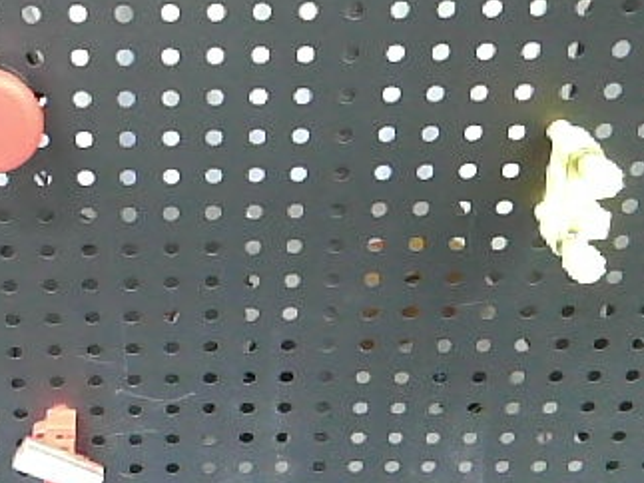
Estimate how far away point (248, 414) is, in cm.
41.4
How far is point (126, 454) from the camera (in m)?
0.423
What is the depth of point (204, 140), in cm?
35.7
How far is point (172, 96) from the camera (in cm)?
35.0
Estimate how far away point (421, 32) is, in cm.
34.0
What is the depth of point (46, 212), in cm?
36.9
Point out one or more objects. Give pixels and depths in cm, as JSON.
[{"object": "black perforated pegboard", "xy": [272, 182], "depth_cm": 36.7}]
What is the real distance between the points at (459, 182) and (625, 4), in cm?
8.4
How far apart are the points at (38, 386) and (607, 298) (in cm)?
23.3
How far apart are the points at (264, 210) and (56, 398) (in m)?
0.121
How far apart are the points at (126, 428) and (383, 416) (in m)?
0.109
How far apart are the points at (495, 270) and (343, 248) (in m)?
0.062
